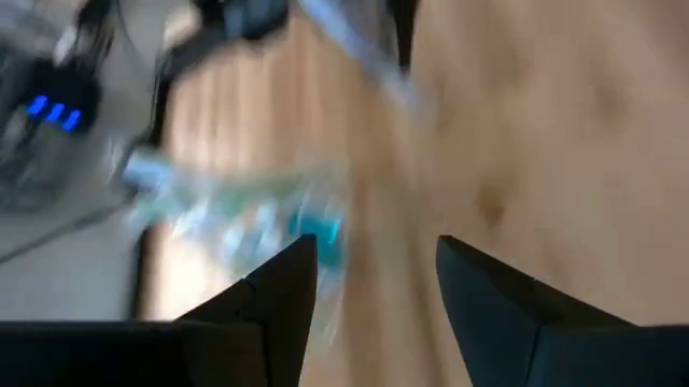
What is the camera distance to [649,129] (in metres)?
0.252

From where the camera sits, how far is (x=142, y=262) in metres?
0.526

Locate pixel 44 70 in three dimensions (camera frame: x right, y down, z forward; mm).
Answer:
(-2474, -1037, 2823)

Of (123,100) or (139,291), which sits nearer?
(139,291)

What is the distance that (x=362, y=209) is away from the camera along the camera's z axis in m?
0.358

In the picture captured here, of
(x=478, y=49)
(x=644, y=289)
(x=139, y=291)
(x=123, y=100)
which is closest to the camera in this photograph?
(x=644, y=289)

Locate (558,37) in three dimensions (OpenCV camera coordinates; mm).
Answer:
(188, -142, 306)

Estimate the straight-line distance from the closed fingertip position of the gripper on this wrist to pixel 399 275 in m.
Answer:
0.217

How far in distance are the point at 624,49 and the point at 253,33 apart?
287mm

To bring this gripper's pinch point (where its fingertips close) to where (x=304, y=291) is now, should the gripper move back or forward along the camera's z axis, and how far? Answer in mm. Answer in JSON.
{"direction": "back", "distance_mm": 26}

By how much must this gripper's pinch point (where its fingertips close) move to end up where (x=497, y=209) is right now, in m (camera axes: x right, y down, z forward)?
(0.116, -0.009, 0.180)

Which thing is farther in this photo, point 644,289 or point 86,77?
point 86,77

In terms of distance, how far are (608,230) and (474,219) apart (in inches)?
3.69

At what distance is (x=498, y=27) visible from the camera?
1.112 ft

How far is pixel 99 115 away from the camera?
2.905 m

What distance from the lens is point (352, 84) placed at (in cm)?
41.7

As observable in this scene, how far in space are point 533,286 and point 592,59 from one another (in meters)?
0.301

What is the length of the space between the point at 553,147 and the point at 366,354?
0.778ft

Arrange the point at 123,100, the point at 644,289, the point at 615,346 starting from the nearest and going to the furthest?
the point at 615,346 → the point at 644,289 → the point at 123,100

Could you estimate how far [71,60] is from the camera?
10.136ft

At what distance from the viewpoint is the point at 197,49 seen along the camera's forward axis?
608mm

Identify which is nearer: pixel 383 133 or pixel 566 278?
pixel 566 278

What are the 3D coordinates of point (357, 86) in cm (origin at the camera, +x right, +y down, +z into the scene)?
(1.3, -13.1, 41.2)

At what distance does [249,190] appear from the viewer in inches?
17.85

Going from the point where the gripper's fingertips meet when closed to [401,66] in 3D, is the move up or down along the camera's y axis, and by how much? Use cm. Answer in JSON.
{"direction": "up", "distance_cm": 7.6}

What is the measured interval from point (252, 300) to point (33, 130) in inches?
163.85

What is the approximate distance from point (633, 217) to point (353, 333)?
23.9 cm
